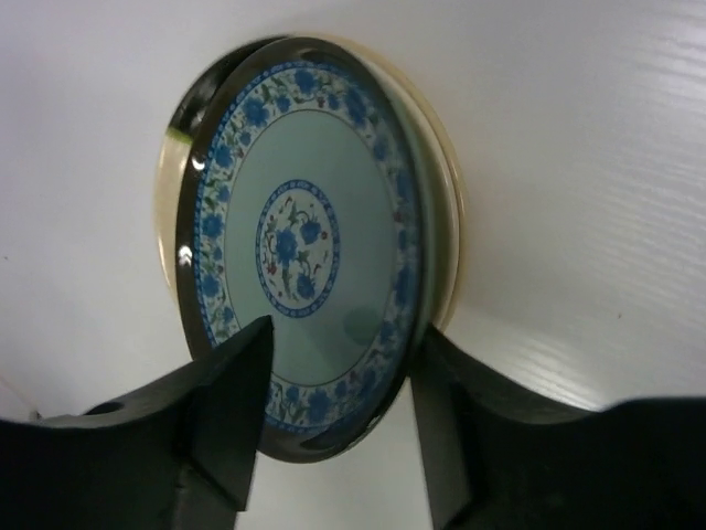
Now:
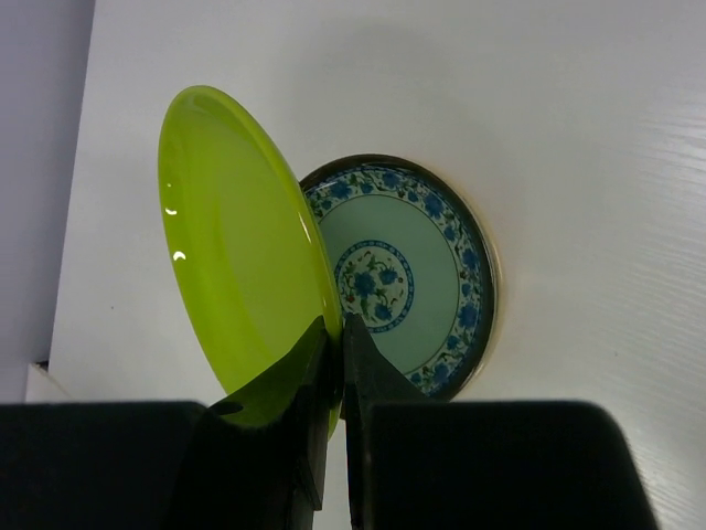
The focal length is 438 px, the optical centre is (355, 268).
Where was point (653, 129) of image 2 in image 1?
out of view
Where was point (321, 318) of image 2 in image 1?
on the gripper
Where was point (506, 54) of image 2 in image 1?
out of view
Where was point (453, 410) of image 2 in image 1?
on the gripper
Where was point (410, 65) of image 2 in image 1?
out of view
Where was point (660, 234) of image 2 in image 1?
out of view
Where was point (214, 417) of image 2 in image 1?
on the gripper
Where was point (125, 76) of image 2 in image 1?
out of view
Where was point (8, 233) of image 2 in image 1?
out of view
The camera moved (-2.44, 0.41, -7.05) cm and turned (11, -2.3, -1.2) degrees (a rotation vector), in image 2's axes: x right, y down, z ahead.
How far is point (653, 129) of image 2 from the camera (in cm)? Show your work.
In image 1: out of view, so can't triangulate
Depth by eye ≈ 19.6 cm
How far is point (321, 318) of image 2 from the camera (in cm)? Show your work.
In image 1: it moves with the camera, so can't triangulate
Depth by eye ≈ 14.0 cm
